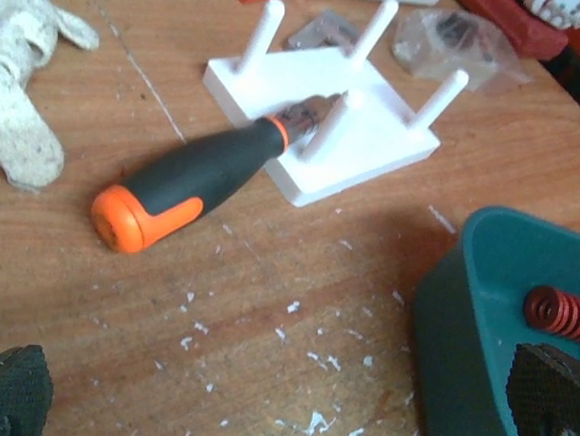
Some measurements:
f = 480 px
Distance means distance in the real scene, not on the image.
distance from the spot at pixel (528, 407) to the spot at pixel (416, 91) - 40 cm
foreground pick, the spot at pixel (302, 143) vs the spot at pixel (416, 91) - The spot at pixel (302, 143)
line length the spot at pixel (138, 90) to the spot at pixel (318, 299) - 17 cm
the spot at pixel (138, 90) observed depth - 30 cm
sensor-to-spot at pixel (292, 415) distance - 23 cm
